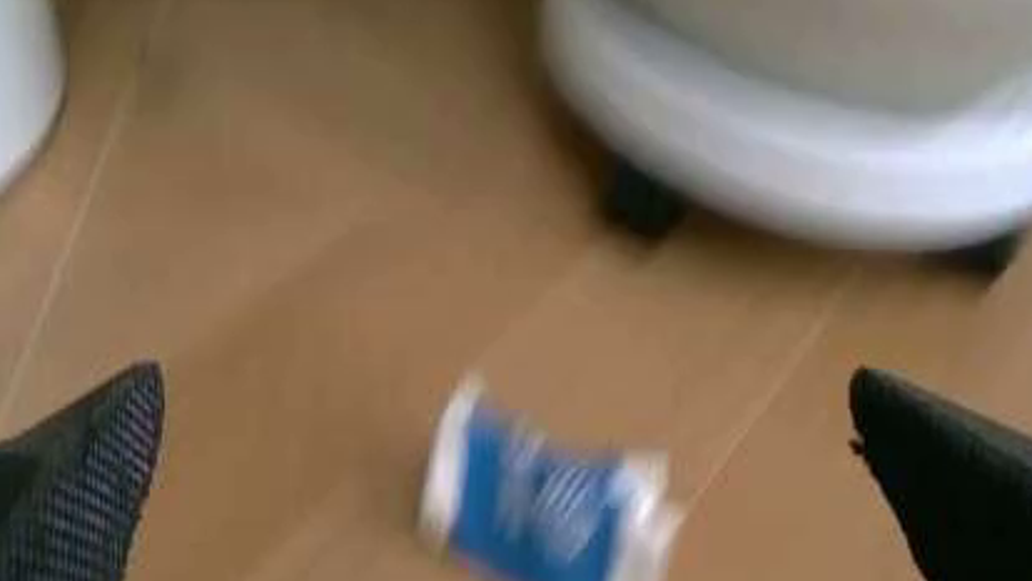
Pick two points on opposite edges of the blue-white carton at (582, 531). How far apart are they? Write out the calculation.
Actual size ≈ 12.4 cm
Edges: (427, 468), (667, 566)
Apparent size = √((667 − 427)² + (566 − 468)²) = 259 px
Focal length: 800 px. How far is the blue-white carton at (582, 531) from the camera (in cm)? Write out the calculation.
Distance from the camera = focal length × actual size ÷ apparent size = 800 × 12.4 ÷ 259 = 38.3 cm
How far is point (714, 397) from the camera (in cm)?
49.9
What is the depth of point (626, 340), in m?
0.526
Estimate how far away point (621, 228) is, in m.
0.590
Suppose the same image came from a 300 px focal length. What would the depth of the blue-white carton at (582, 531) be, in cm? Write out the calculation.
Distance from the camera = focal length × actual size ÷ apparent size = 300 × 12.4 ÷ 259 = 14.4 cm
